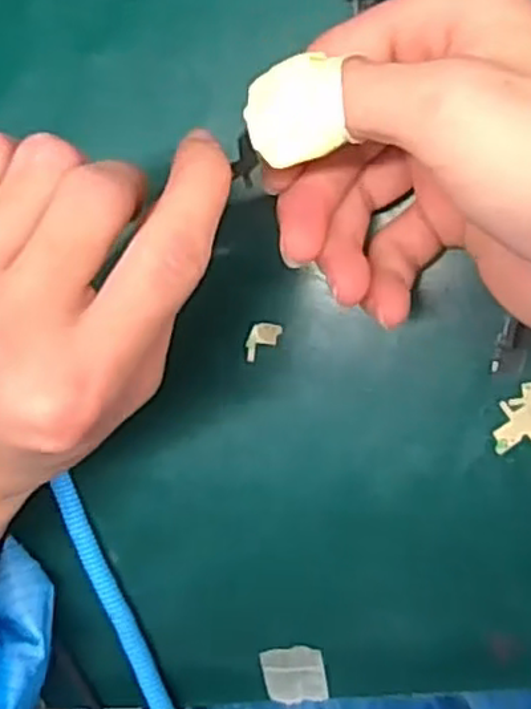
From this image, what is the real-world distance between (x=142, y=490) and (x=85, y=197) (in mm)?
145

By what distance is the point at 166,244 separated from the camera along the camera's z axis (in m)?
0.207

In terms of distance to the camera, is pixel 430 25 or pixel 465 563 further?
pixel 465 563

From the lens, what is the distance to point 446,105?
194 millimetres

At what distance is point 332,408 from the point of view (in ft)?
0.990

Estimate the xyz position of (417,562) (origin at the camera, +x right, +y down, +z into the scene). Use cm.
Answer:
(5.4, 7.4, 30.0)

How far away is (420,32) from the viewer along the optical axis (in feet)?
0.746

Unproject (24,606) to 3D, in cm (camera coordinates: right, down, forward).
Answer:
(-9.0, 9.4, 31.7)

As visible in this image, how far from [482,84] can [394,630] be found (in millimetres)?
198

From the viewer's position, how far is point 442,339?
0.290m

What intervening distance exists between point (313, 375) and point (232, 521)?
0.064 meters

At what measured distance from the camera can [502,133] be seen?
19.1 cm

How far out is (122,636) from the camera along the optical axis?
0.322m

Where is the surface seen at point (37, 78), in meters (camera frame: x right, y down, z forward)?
(-0.085, -0.103, 0.313)

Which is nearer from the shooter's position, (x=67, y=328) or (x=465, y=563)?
(x=67, y=328)

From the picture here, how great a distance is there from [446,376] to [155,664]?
15.7 cm

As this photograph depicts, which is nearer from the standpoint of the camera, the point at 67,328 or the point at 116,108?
the point at 67,328

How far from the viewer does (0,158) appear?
22.2cm

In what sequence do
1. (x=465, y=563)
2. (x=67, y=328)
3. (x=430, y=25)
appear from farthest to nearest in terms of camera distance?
1. (x=465, y=563)
2. (x=430, y=25)
3. (x=67, y=328)

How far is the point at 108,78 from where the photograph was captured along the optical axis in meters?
0.307

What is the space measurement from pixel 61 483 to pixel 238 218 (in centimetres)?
12.1

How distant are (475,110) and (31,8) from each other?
0.195 m

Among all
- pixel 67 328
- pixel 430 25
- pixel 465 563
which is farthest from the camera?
pixel 465 563
